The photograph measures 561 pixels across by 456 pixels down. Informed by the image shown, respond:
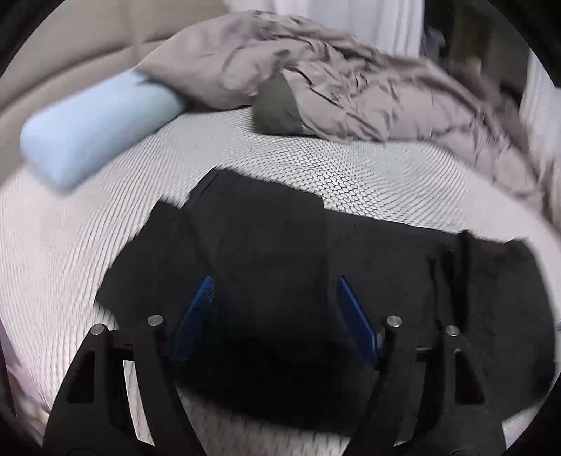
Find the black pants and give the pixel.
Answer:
(281,252)

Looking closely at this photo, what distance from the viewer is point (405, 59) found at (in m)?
0.464

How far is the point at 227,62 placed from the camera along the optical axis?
1.615 ft

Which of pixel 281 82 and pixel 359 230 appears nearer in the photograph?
pixel 359 230

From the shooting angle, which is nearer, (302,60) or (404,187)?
(404,187)

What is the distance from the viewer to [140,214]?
27.1cm

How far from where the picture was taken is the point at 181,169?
0.359 metres

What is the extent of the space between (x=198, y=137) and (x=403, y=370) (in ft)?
1.701

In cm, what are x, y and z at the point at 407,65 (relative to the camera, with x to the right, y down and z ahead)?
(43.9, -51.4, 46.7)

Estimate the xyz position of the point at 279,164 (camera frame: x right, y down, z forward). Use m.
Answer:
(0.009, -0.100, 0.369)

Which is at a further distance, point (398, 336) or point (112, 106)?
point (112, 106)

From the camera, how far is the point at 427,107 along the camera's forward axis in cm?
42.0

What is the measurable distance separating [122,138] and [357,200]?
1.686 ft

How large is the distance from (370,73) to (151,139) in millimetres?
682

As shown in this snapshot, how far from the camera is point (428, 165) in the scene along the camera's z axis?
405 mm

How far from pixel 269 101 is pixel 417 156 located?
0.380 metres

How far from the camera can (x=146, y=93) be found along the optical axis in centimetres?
42.9

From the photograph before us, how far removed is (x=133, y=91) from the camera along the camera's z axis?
1.360ft
